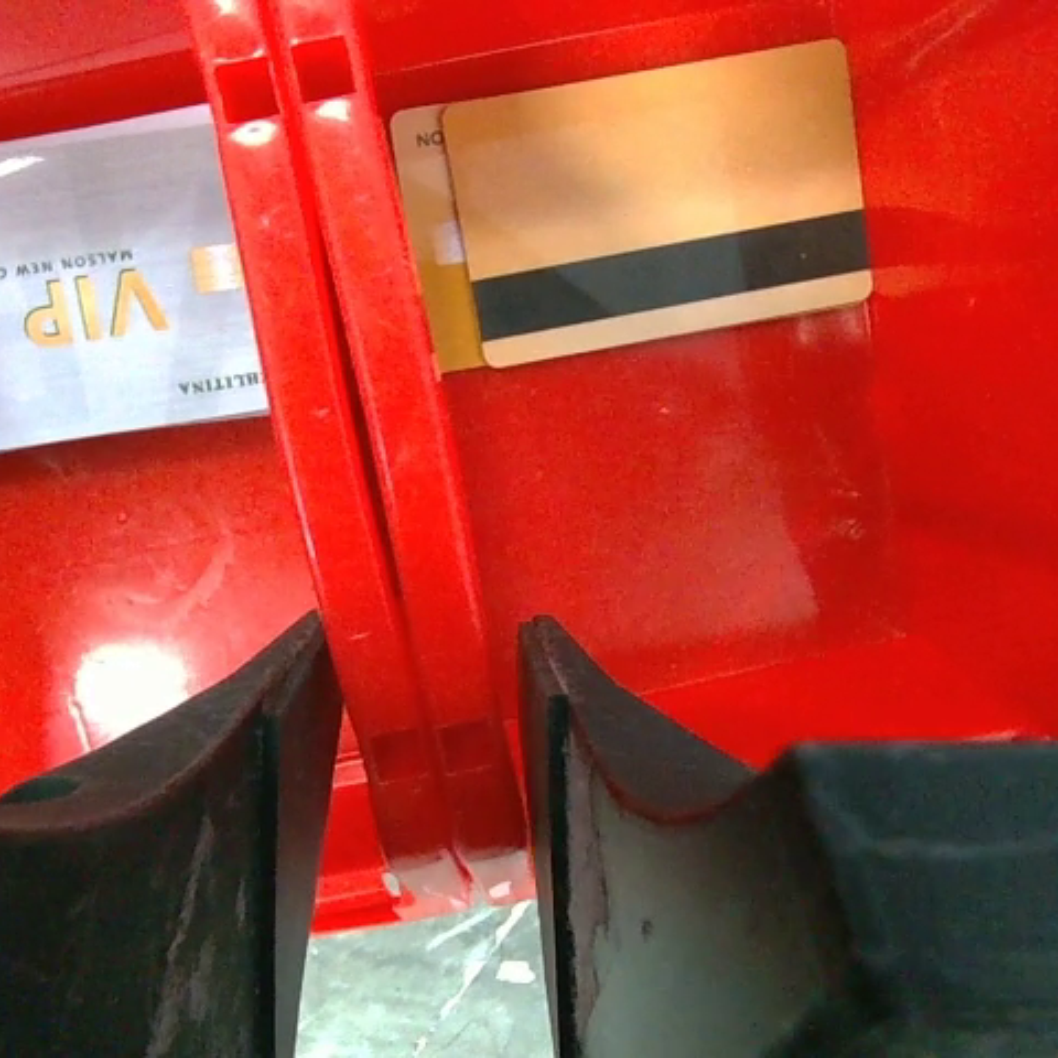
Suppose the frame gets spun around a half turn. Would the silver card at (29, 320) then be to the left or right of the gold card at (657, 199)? Right
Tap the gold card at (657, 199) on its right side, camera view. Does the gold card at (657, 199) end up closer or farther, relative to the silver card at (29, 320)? Closer
